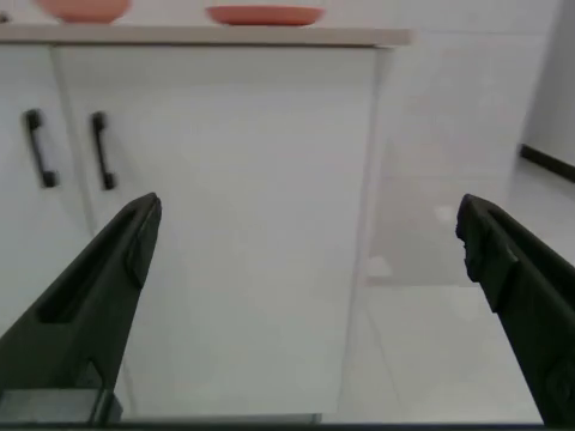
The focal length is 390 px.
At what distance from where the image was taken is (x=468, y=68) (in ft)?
3.532

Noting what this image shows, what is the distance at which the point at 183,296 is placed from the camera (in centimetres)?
61.9

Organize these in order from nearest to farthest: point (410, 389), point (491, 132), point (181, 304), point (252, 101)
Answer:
1. point (252, 101)
2. point (181, 304)
3. point (410, 389)
4. point (491, 132)

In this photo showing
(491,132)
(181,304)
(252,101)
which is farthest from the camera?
(491,132)

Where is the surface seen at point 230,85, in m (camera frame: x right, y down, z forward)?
(-0.070, -0.159, 0.480)

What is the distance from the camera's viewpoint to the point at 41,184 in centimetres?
53.1

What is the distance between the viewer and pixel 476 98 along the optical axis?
1.116 meters

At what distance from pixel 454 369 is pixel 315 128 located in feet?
2.563

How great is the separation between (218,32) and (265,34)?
2.09 inches

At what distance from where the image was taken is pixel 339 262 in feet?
1.966

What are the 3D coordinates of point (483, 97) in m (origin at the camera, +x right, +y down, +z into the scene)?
(0.555, -0.335, 1.115)

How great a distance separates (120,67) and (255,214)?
252mm

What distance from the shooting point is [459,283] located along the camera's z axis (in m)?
1.393

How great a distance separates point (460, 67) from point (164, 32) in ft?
2.957

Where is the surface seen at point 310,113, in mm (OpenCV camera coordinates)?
(29, -130, 497)

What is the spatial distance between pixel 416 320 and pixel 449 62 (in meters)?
0.718

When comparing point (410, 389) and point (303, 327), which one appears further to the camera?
point (410, 389)

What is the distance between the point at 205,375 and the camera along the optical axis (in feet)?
2.291

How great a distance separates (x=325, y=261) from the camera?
59.7 cm

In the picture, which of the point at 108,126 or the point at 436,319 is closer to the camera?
the point at 108,126

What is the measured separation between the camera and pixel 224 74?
0.474 m

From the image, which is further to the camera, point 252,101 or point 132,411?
point 132,411

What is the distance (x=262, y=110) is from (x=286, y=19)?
4.99 inches
